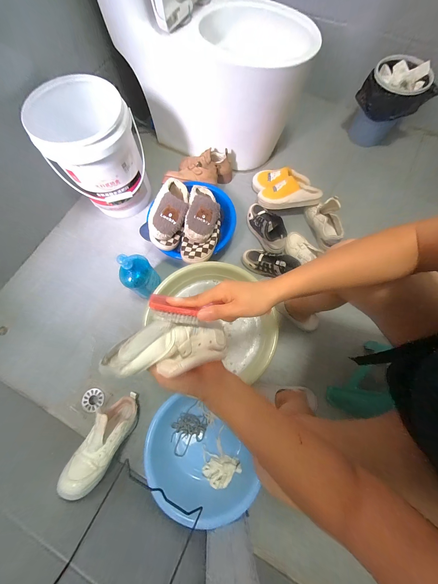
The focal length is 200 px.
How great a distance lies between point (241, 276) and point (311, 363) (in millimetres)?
415

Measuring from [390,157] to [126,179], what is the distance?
47.30 inches

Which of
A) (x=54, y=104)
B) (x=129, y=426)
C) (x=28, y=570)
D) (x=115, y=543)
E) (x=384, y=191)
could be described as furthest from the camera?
(x=384, y=191)

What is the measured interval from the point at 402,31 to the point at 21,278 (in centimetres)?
183.0

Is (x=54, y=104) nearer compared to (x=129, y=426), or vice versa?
(x=129, y=426)

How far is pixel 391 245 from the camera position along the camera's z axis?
277 millimetres

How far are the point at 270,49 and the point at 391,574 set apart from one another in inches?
47.58

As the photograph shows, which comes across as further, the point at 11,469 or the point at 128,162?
the point at 128,162

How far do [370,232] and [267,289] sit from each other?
1.16 meters

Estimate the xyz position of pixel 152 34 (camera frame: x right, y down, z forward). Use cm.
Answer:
(-20.9, -80.9, 64.3)

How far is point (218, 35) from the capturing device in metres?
0.75

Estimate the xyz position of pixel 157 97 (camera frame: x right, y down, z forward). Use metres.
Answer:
(-0.240, -0.764, 0.804)

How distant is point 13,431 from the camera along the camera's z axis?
1.772 ft

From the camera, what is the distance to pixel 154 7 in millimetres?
587

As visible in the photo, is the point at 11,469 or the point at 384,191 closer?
the point at 11,469

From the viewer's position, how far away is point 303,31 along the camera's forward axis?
65.5 cm

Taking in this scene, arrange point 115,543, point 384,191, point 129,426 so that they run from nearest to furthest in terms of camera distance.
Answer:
1. point 115,543
2. point 129,426
3. point 384,191

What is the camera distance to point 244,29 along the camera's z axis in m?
0.70

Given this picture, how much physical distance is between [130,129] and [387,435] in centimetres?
102.8

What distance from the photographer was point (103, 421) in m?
0.50

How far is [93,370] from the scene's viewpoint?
2.409 feet

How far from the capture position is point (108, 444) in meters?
0.53

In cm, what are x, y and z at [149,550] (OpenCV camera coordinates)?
(-15.0, 55.7, 44.0)
